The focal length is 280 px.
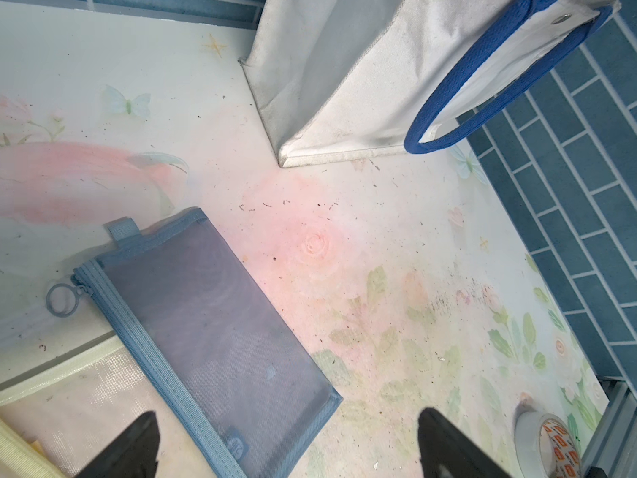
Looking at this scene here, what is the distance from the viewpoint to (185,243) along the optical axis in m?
0.255

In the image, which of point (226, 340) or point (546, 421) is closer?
point (226, 340)

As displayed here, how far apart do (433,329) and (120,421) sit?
0.351 metres

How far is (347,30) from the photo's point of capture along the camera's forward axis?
0.860 ft

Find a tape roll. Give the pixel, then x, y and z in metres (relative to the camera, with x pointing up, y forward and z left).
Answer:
(546, 446), at (-0.263, 0.405, -0.305)

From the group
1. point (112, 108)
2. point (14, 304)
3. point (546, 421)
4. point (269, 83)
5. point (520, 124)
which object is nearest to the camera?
point (14, 304)

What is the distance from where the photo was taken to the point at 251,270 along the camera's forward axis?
0.281 meters

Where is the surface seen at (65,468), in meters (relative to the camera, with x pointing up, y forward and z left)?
(-0.144, 0.166, 0.171)

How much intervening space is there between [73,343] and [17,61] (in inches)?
9.76

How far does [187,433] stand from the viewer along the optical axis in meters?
0.209

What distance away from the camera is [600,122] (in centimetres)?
52.8

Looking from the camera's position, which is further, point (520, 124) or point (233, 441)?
point (520, 124)

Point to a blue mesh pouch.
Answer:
[207, 323]

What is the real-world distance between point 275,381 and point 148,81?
32.0cm

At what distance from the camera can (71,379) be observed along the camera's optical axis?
0.183 meters

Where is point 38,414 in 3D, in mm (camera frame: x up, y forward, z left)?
(-111, 168, 191)

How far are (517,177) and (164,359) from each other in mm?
700

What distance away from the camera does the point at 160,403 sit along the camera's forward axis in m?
0.207

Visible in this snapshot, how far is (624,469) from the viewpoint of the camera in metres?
0.486
